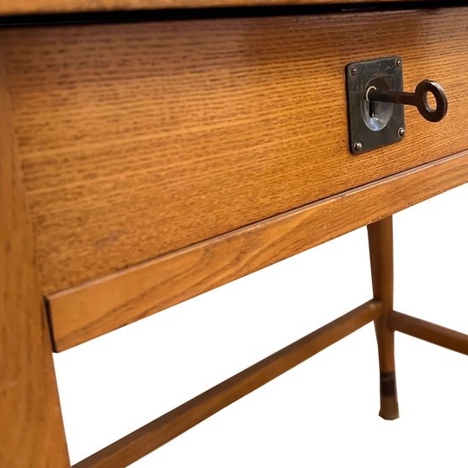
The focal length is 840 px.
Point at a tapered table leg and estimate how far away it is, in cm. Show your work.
Location: (382, 323)
Edge pixels: (379, 221), (389, 419)
Span in pixels = √((389 - 379)² + (419 - 221)²) = 198 px
Physical span ≈ 35.5 cm
Distance from the camera = focal length × physical span / span in pixels = 840 × 35.5 / 198 = 150.6 cm
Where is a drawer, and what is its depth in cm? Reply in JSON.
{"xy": [234, 119], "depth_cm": 51.8}
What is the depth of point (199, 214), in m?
0.510
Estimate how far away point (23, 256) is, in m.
0.440
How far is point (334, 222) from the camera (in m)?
0.585
